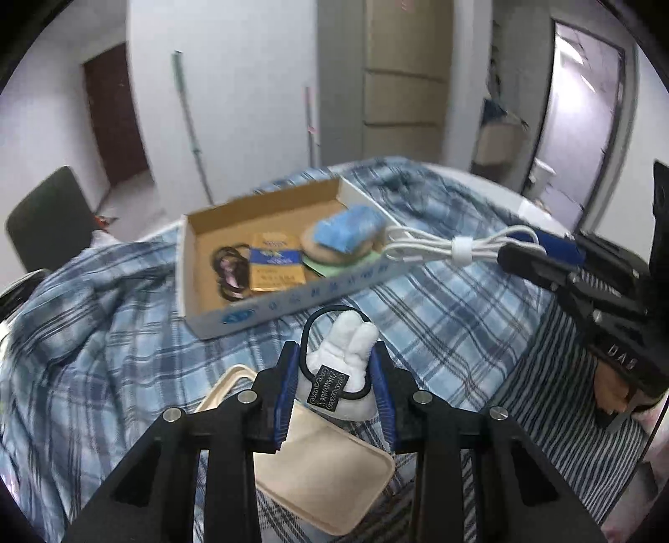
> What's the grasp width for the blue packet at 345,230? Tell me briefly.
Around 4.2 centimetres across.
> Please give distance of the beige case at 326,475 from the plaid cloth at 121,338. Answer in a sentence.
It's about 24.9 centimetres.
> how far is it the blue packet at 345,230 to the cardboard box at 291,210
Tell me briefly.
Somewhere around 15.5 centimetres.
